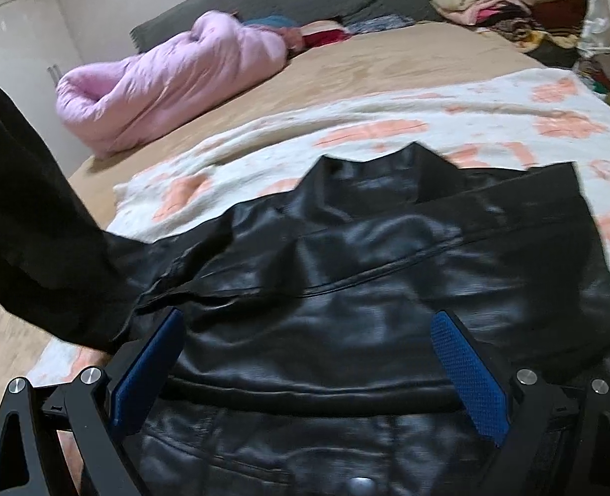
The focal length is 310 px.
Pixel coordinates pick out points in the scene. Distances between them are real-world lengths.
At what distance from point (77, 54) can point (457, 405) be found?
126.75 inches

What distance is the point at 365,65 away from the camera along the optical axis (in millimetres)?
795

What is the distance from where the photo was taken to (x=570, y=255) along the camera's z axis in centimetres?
16.7

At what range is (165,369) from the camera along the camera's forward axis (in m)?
0.09

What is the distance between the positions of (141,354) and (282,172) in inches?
15.06

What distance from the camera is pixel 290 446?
0.17 metres

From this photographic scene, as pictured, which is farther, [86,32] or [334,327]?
[86,32]

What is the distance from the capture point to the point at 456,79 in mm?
552

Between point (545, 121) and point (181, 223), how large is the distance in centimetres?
58.5

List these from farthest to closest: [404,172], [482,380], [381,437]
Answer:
1. [404,172]
2. [381,437]
3. [482,380]

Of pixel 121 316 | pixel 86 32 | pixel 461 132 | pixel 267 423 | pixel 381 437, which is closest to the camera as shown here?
pixel 381 437

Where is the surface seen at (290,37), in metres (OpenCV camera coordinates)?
(-0.073, -0.978, 1.175)

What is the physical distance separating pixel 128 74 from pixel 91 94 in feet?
0.82

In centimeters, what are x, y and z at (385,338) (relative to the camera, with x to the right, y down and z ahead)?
(5.6, 6.4, 20.4)

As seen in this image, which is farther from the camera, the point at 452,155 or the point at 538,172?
the point at 452,155

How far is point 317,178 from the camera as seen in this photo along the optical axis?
0.34 m

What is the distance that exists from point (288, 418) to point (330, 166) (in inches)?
10.83

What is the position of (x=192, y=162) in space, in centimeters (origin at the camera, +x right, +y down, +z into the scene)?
(-21.2, -15.7, 52.9)

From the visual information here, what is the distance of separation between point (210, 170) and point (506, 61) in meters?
0.81

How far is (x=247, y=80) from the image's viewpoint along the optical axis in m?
0.95

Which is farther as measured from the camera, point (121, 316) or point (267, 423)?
point (121, 316)

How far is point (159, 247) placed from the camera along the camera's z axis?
13.63 inches

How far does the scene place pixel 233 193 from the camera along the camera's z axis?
0.43m
